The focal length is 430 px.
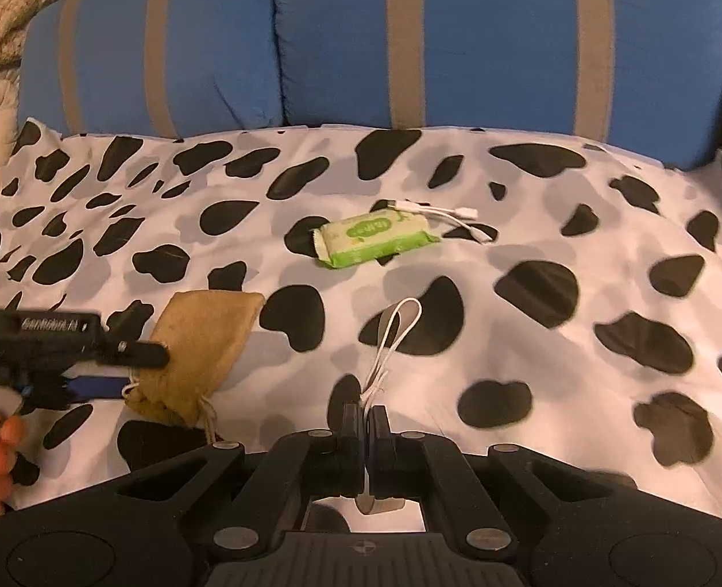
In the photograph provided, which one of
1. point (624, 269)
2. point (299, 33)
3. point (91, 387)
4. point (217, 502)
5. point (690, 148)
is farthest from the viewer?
point (299, 33)

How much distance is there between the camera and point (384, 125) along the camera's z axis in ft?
1.702

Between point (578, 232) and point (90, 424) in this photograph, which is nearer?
point (90, 424)

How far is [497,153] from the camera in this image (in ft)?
1.451

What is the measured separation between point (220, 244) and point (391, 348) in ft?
0.750

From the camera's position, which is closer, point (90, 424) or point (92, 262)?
point (90, 424)

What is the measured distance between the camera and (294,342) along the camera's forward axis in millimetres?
328

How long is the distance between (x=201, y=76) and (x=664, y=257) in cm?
61.9

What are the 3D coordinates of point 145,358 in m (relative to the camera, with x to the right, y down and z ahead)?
(-0.147, 0.043, 0.265)

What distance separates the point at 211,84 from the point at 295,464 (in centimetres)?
60.6

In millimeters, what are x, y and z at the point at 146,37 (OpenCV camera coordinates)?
(-330, -400, 520)

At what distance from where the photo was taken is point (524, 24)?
15.13 inches

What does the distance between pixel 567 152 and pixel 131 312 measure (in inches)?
19.21

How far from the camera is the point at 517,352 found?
27.4 cm

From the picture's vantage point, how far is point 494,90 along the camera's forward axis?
44.1cm

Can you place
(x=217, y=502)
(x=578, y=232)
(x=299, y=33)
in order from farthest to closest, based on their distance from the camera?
(x=299, y=33) > (x=578, y=232) > (x=217, y=502)

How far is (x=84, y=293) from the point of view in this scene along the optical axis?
0.397 metres

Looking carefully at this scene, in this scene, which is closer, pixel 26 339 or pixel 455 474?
pixel 455 474

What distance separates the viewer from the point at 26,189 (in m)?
0.593

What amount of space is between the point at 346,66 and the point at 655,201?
0.395 m

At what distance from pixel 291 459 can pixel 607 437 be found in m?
0.214

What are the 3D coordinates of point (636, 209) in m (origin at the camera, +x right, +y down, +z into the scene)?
(0.263, -0.083, 0.346)

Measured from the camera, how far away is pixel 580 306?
30.2 cm
